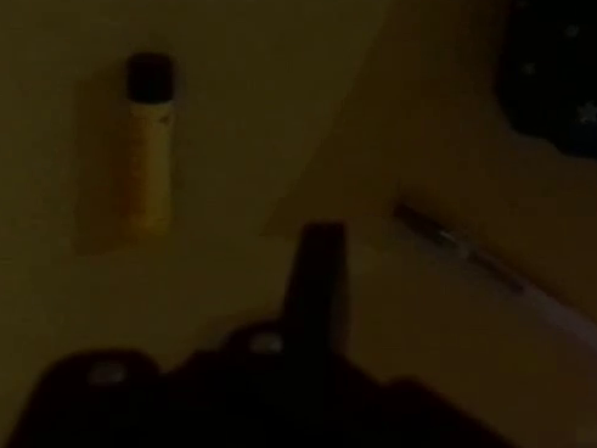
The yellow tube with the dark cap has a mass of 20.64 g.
What's the camera depth reading for the slim pen-like marker at pixel column 523, row 292? In cm, please.
38.6 centimeters

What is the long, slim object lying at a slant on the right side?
A pen

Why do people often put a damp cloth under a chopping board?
It stops the board from sliding around while they cut.

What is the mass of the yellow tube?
20.64 g

I want to know how far the spot at column 350, row 184 is from the camera. In cm, please.
36.3 centimeters

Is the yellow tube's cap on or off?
The cap is on the yellow tube.

How far does the camera sit from the short yellow stick at pixel column 151, row 151? In cm, please.
35.2 centimeters

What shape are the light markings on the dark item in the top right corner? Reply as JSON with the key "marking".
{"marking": "stars"}

